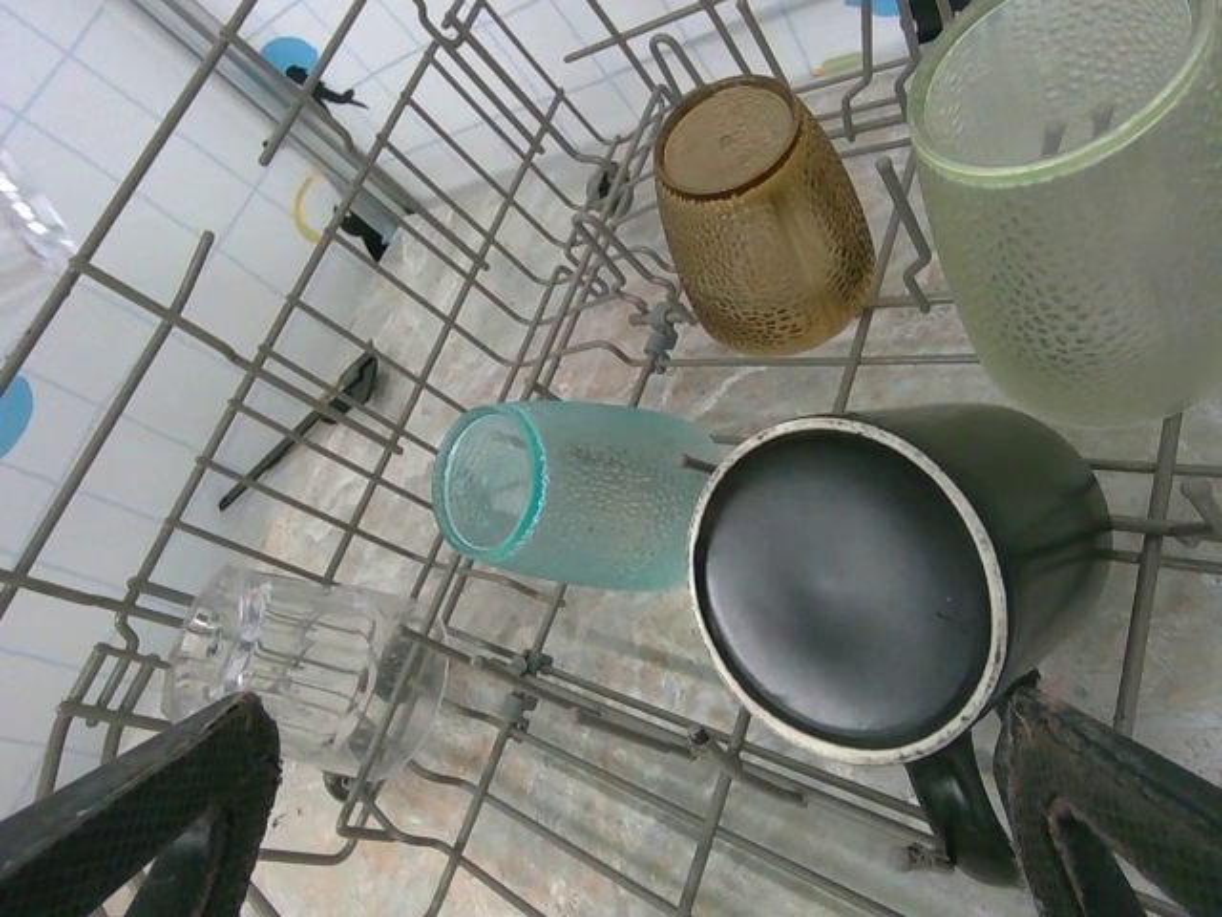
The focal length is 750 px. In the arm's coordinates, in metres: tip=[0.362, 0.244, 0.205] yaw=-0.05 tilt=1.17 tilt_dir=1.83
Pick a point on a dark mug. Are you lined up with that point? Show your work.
Dark mug: pixel (892, 562)
Where the gripper would land if lowered straight down: (929, 844)
Error right in the picture ≈ 0.018 m (measured parallel to the ground, though from here the point appears left of the landing spot)
Error up in the picture ≈ 0.050 m
Picture right, in the arm's axes = (cos(yaw), sin(yaw)) = (cos(-0.05), sin(-0.05)) = (0.999, -0.050)
Picture up, in the arm's axes = (-sin(yaw), cos(yaw)) = (0.050, 0.999)
Move = error right × picture right + error up × picture up = 0.018 × (0.999, -0.050) + 0.050 × (0.050, 0.999) = (0.020, 0.049) m
New position = tip + move = (0.362, 0.244) + (0.020, 0.049) = (0.382, 0.293) m
Distance to move = √(0.020² + 0.049²) = 0.053 m
Lined up (within 0.02 m)? 0.053 ≥ 0.02, so no
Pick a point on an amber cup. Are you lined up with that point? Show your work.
Amber cup: pixel (766, 228)
Where the gripper would land if lowered straight down: (929, 844)
Error right in the picture ≈ 0.005 m (measured parallel to the ground, though from here the point appears left of the landing spot)
Error up in the picture ≈ 0.168 m
Picture right, in the arm's axes = (cos(yaw), sin(yaw)) = (cos(-0.05), sin(-0.05)) = (0.999, -0.050)
Picture up, in the arm's axes = (-sin(yaw), cos(yaw)) = (0.050, 0.999)
Move = error right × picture right + error up × picture up = 0.005 × (0.999, -0.050) + 0.168 × (0.050, 0.999) = (0.013, 0.168) m
New position = tip + move = (0.362, 0.244) + (0.013, 0.168) = (0.375, 0.412) m
Distance to move = √(0.013² + 0.168²) = 0.169 m
Lined up (within 0.02 m)? 0.169 ≥ 0.02, so no
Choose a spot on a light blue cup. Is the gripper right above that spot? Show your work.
Light blue cup: pixel (566, 491)
Where the gripper would land if lowered straight down: (929, 844)
Error right in the picture ≈ -0.079 m
Error up in the picture ≈ 0.106 m
Picture right, in the arm's axes = (cos(yaw), sin(yaw)) = (cos(-0.05), sin(-0.05)) = (0.999, -0.050)
Picture up, in the arm's axes = (-sin(yaw), cos(yaw)) = (0.050, 0.999)
Move = error right × picture right + error up × picture up = -0.079 × (0.999, -0.050) + 0.106 × (0.050, 0.999) = (-0.074, 0.110) m
New position = tip + move = (0.362, 0.244) + (-0.074, 0.110) = (0.288, 0.354) m
Distance to move = √((-0.074)² + 0.110²) = 0.133 m
Lined up (within 0.02 m)? 0.133 ≥ 0.02, so no
